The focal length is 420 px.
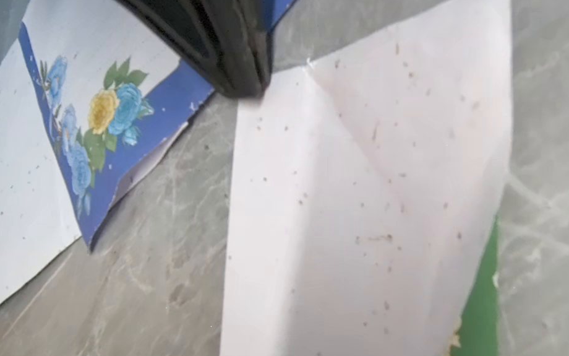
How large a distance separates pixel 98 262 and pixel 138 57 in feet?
0.25

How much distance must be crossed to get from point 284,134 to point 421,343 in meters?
0.07

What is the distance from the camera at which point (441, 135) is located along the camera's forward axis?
0.307 feet

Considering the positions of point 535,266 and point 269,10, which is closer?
point 535,266

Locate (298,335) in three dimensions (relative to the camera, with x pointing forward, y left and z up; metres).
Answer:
(0.108, -0.004, -0.039)

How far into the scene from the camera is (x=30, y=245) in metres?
0.21

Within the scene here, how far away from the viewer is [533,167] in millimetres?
79

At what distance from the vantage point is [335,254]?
0.346 ft

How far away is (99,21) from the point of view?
0.20 m

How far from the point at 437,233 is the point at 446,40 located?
44mm

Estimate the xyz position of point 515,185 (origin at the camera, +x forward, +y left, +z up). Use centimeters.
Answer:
(8.1, -4.9, -0.1)

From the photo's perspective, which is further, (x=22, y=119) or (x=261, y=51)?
(x=22, y=119)

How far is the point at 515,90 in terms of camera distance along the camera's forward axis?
85mm

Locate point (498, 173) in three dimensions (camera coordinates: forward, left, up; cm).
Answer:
(8.4, -4.6, 0.1)

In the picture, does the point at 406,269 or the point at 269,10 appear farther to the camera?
the point at 269,10

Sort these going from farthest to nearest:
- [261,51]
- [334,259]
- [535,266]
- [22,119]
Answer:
[22,119] > [261,51] > [334,259] > [535,266]

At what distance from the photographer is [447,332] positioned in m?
0.08

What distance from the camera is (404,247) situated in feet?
0.31

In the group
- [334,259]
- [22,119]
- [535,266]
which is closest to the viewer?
[535,266]

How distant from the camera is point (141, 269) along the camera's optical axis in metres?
0.16

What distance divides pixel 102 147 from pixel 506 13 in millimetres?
155

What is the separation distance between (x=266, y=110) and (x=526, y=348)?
9.3cm
